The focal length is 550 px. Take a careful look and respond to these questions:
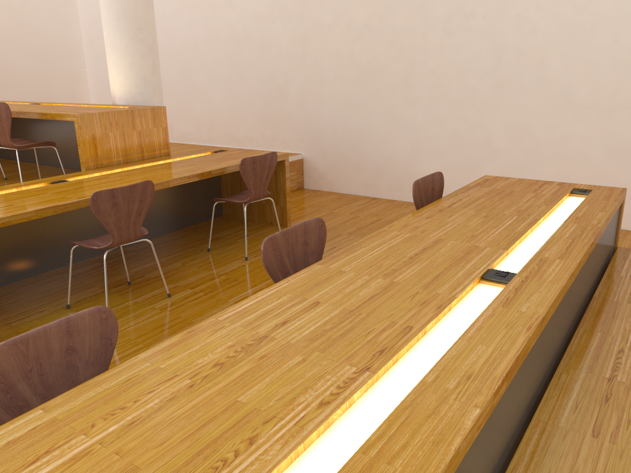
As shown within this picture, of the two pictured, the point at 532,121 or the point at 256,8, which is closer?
the point at 532,121

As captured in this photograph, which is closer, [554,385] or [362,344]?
[362,344]

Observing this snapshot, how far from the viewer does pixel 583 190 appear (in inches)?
114

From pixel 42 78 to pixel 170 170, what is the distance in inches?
179

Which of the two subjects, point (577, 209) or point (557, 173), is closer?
point (577, 209)

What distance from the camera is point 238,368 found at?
124cm

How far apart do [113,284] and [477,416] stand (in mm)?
2775

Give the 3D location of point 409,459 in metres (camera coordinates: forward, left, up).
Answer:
(0.94, -0.16, -0.38)

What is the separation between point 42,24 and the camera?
6.96 metres

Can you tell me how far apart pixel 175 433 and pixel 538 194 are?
7.71 ft

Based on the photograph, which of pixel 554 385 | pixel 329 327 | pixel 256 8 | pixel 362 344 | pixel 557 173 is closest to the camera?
pixel 362 344

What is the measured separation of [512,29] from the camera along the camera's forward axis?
4325 millimetres

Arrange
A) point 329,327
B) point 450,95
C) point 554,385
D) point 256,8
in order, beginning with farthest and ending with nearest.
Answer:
point 256,8 > point 450,95 > point 554,385 > point 329,327

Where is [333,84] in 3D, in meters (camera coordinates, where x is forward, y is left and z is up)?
(5.38, -0.18, 1.50)

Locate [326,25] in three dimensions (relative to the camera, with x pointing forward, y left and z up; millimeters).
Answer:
(5254, -110, 2029)

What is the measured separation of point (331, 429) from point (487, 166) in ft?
13.3

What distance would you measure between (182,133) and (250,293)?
163 inches

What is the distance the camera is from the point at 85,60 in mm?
7496

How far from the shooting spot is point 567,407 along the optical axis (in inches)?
62.7

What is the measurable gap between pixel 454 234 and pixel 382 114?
10.5ft

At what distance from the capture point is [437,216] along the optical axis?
8.01ft

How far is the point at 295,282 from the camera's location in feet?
5.67

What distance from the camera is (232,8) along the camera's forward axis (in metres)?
5.84
